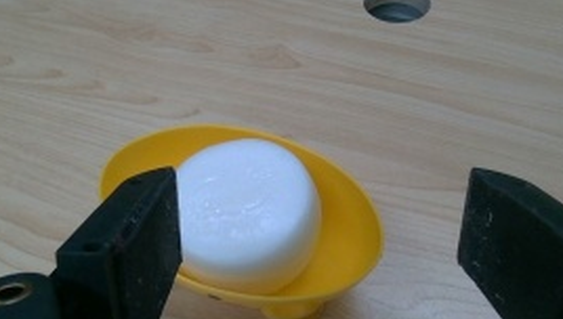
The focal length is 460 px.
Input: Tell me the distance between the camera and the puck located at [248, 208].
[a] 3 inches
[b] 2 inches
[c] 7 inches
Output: [c]
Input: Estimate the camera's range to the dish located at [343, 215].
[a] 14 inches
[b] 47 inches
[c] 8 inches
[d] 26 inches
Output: [c]
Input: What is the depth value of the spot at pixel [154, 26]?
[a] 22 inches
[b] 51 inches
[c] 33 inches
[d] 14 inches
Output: [d]
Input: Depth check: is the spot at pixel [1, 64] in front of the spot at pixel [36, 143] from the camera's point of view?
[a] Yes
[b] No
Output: [b]
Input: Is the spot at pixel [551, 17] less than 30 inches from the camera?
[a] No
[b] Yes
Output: [b]
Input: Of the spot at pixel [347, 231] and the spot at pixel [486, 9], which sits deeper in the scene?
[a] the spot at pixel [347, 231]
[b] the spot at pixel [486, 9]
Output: [b]
